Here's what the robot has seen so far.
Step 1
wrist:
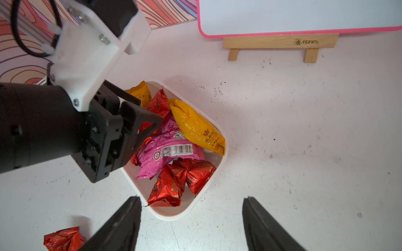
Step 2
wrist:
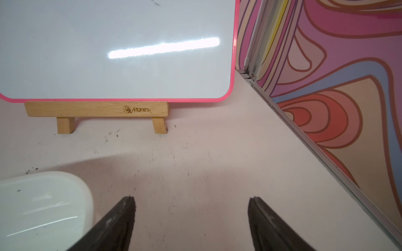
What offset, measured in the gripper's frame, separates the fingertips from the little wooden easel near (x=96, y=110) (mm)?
left: 137mm; up: 19mm; forward: 118mm
